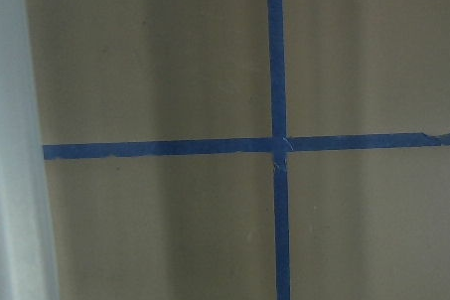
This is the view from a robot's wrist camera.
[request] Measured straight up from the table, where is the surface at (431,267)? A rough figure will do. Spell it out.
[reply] zero centimetres
